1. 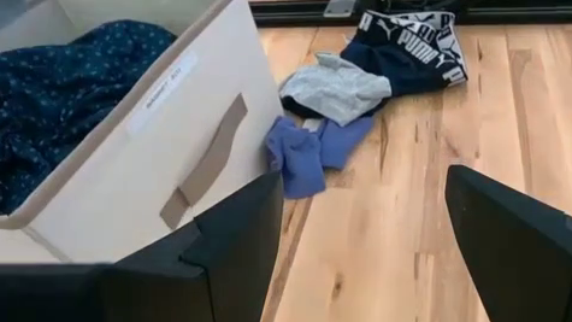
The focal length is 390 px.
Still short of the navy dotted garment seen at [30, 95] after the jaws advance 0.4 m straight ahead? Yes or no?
no

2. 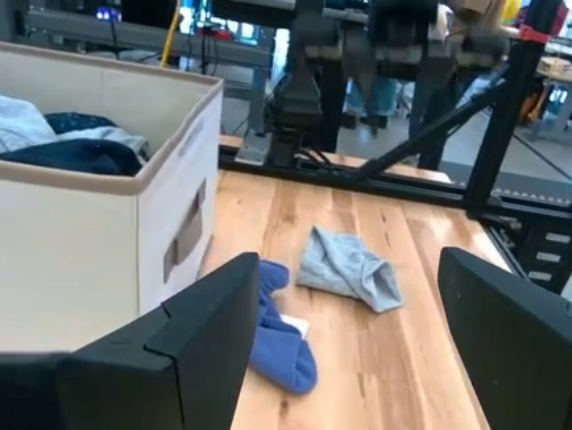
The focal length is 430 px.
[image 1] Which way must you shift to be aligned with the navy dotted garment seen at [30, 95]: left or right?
left

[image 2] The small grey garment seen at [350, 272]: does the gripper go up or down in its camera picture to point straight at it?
down

